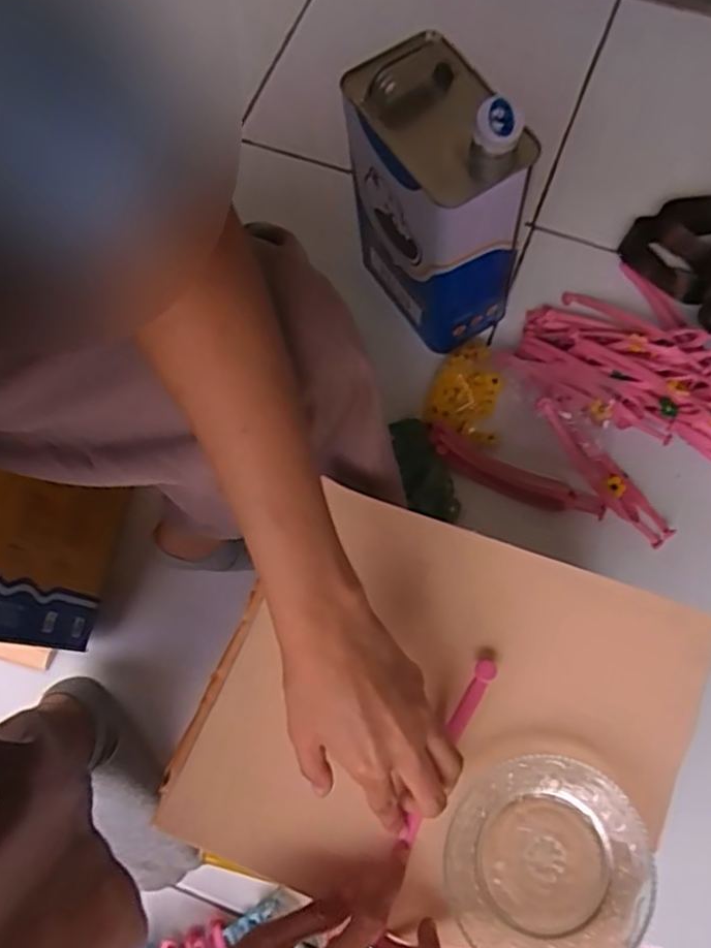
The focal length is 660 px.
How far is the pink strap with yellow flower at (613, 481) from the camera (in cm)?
67.6
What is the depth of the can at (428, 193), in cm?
64.7
